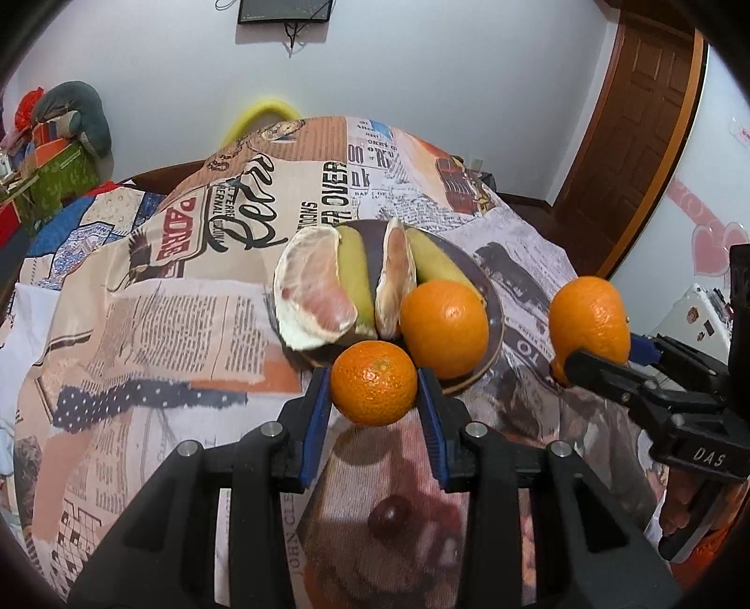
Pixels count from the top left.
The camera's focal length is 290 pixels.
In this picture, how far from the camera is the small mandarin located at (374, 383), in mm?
I'd say 103 millimetres.
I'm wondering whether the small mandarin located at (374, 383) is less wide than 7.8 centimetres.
Yes
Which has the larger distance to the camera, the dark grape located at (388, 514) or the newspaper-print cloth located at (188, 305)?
The newspaper-print cloth, it's more distant.
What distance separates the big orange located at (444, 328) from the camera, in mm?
Estimated at 165 millimetres.
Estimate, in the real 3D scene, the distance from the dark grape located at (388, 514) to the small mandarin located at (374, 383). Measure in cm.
Roughly 8.5 centimetres.
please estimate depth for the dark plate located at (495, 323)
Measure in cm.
The depth is 23.4 centimetres.
